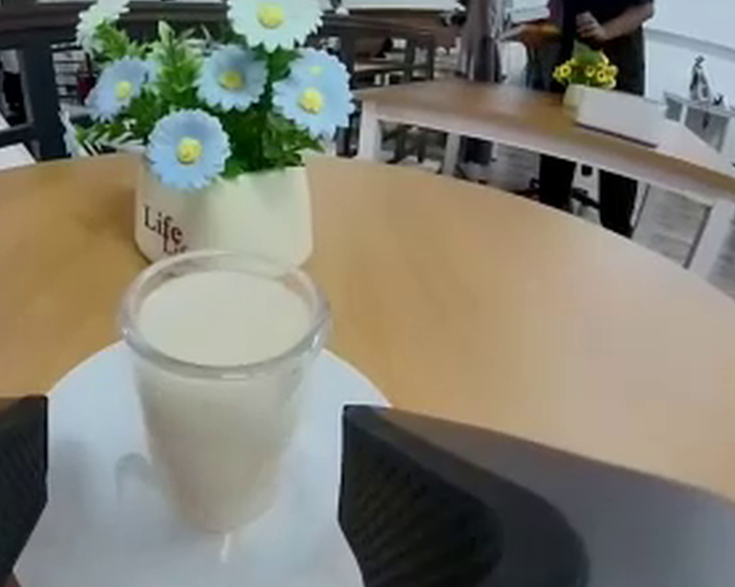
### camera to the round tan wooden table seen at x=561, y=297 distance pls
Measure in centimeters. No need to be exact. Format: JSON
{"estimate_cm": 29}

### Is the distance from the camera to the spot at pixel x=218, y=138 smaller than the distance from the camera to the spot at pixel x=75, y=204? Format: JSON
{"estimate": true}

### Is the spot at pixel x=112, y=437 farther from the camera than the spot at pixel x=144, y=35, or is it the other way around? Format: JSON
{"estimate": "spot at pixel x=144, y=35"}

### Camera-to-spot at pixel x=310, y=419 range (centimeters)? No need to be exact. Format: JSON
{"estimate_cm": 16}

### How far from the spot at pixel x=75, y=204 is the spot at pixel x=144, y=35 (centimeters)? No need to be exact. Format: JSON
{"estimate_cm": 58}

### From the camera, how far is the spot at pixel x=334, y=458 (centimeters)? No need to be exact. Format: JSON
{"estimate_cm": 15}

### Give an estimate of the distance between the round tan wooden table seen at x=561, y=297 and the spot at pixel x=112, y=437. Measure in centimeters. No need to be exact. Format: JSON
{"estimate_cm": 28}

